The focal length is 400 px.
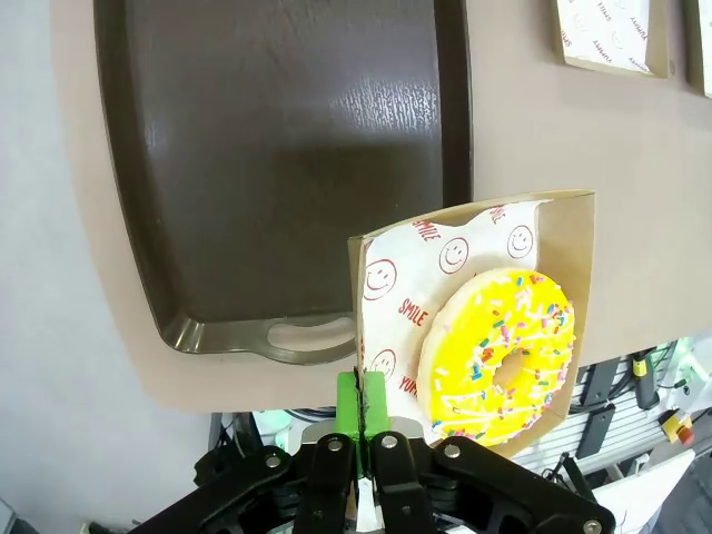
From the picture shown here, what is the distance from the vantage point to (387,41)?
0.902 feet

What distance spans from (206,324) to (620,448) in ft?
3.190

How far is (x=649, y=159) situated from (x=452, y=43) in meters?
0.243

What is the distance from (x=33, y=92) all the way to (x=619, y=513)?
225.3 cm

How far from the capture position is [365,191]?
1.072ft

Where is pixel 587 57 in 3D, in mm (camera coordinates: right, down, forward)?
(209, -194, 283)

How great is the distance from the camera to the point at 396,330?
0.153m

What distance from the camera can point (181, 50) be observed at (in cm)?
26.5

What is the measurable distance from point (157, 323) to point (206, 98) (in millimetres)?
205

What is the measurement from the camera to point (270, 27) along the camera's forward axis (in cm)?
26.4

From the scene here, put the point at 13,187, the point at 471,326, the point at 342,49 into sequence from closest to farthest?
the point at 471,326 < the point at 342,49 < the point at 13,187

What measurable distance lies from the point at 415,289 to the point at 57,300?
1591 millimetres

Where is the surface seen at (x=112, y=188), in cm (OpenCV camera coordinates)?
(-21.8, -7.6, 31.2)

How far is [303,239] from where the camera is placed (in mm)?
341

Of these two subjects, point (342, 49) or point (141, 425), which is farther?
point (141, 425)

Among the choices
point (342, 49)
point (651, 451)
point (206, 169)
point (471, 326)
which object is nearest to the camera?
point (471, 326)

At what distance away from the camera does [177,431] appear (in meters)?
1.525

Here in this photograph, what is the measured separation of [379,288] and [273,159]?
0.207 m

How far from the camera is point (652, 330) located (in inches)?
16.68

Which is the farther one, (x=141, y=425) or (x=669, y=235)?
(x=141, y=425)

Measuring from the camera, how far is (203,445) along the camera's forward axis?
1567 mm

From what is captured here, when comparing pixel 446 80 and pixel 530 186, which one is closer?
pixel 446 80

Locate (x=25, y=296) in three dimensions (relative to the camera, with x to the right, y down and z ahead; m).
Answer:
(-1.316, 0.095, 1.216)
